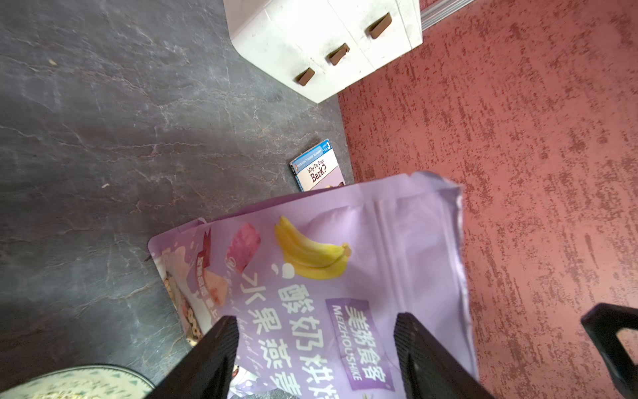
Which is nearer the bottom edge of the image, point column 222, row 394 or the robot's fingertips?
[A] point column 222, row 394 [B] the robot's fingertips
A
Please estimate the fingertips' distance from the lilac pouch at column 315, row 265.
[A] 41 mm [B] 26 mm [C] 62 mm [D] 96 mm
B
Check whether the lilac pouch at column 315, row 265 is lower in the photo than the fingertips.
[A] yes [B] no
B
